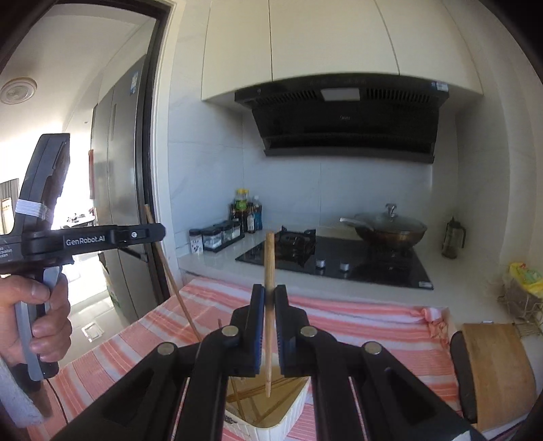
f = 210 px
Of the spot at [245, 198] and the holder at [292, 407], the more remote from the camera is the spot at [245, 198].
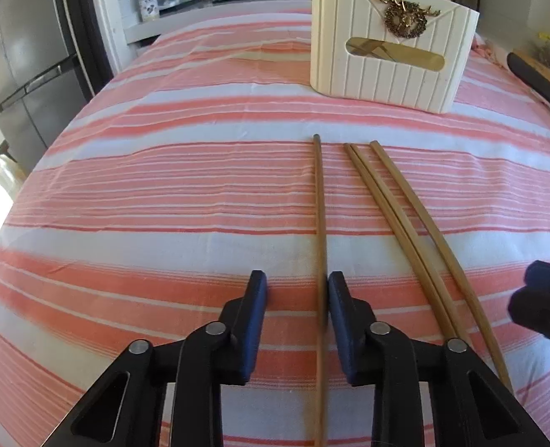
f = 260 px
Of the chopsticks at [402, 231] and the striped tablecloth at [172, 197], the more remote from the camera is the striped tablecloth.
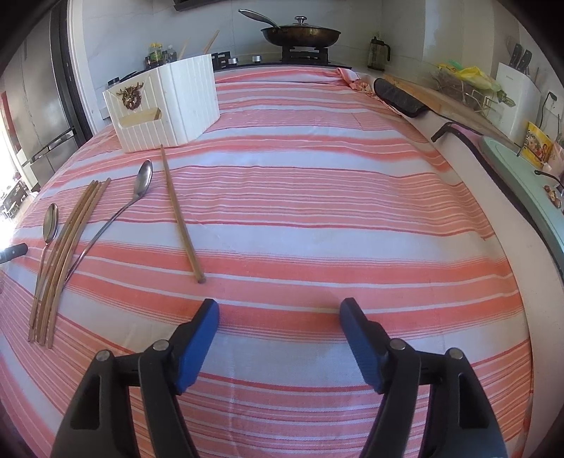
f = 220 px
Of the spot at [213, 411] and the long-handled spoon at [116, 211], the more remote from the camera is the long-handled spoon at [116, 211].
